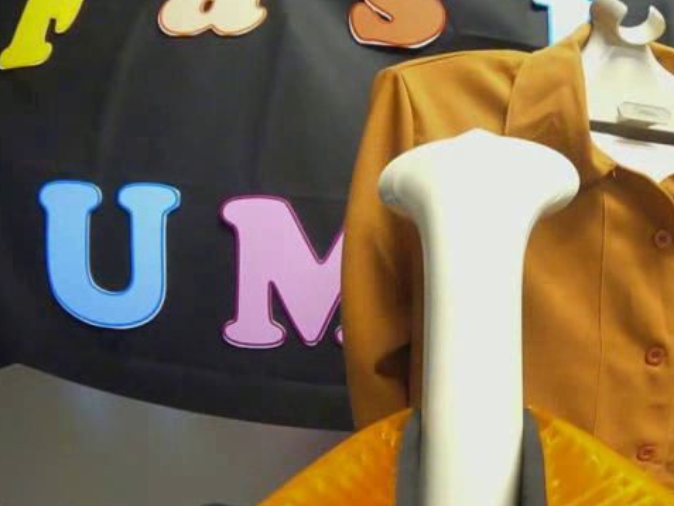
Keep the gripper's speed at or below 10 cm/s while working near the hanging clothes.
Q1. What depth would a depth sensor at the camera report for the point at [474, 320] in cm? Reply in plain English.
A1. Looks like 13 centimetres.

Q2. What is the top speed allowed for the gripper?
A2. 10 cm/s.

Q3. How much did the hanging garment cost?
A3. Can't tell from the photo.

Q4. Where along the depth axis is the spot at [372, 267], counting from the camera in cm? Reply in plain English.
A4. The camera is 31 centimetres from the spot at [372, 267].

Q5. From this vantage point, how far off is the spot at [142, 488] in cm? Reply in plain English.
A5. About 35 centimetres from the camera.

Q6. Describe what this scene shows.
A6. An orange-brown buttoned garment hangs on a white hanger in front of a black backdrop decorated with colorful cut-out letters. In the foreground, a white T-shaped object stands between orange gripper fingers at the bottom of the view.

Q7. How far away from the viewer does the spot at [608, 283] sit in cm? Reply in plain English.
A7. About 28 centimetres from the camera.

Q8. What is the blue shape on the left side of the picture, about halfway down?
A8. A letter U.

